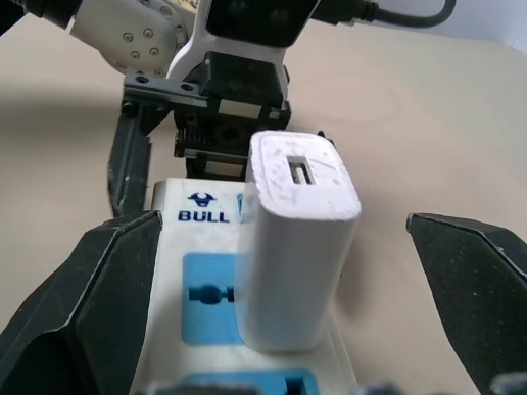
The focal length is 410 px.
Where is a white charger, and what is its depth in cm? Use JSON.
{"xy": [302, 204], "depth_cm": 9.8}
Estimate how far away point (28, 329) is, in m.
0.06
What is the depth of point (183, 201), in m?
0.16
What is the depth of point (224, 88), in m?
0.18
